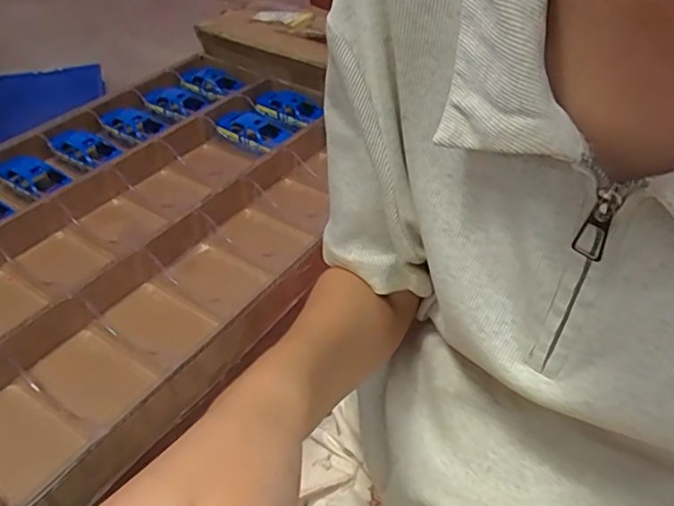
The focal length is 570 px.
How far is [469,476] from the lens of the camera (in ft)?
1.210

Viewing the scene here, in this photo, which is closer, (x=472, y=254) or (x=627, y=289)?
(x=627, y=289)

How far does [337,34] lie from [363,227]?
0.379ft

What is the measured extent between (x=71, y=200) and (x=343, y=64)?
1.673ft

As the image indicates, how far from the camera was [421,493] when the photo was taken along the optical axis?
0.362m

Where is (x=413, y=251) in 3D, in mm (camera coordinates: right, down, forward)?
(46, -1, 340)

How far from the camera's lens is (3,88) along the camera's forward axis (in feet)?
7.300

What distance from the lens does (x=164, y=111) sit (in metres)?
0.903

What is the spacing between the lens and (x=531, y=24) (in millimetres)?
211

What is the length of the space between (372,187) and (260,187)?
0.415 m

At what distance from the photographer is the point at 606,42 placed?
8.47 inches

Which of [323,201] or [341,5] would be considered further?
[323,201]

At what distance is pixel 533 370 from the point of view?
293 millimetres

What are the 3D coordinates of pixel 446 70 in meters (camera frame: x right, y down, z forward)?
(0.052, -0.087, 0.270)

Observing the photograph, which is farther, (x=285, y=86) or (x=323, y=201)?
(x=285, y=86)

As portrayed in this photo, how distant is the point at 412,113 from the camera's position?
0.288 m

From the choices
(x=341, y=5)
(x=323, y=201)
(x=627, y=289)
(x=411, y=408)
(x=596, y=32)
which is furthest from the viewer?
(x=323, y=201)

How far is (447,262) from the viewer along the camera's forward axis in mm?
305

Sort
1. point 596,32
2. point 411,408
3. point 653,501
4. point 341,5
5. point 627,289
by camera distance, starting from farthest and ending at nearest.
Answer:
1. point 411,408
2. point 653,501
3. point 341,5
4. point 627,289
5. point 596,32

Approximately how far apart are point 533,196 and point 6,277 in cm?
59.4

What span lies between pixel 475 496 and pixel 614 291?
0.178 meters

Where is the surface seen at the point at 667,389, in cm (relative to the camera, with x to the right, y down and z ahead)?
(14.0, 5.8, 24.2)

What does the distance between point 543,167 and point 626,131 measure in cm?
3.8
